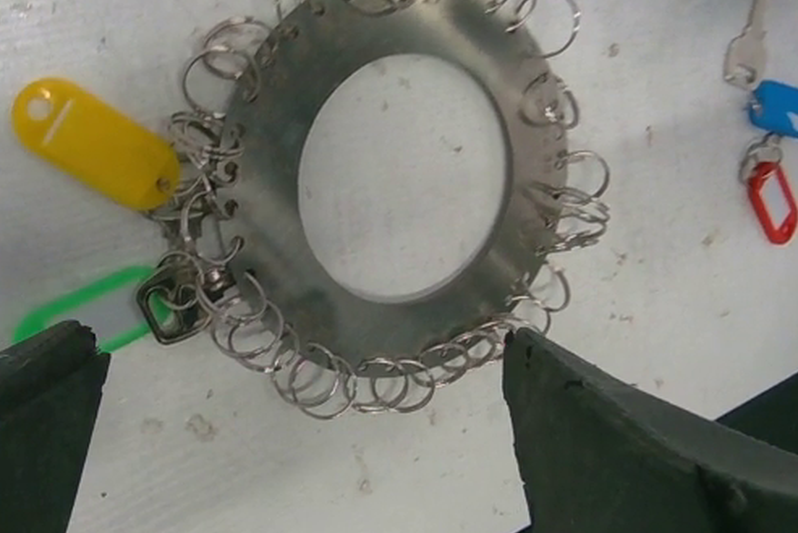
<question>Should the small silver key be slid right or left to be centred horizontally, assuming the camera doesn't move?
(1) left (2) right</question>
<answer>(1) left</answer>
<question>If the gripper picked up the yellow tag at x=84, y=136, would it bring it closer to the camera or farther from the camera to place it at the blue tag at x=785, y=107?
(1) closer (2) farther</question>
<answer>(2) farther</answer>
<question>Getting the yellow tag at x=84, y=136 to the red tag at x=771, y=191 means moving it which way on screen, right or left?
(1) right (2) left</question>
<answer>(1) right</answer>
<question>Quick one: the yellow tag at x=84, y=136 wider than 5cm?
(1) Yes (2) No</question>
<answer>(2) No</answer>
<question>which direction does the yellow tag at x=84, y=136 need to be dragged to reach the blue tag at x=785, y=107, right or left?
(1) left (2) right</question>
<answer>(2) right</answer>
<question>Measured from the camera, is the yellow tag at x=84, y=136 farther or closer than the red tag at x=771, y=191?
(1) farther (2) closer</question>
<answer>(2) closer</answer>
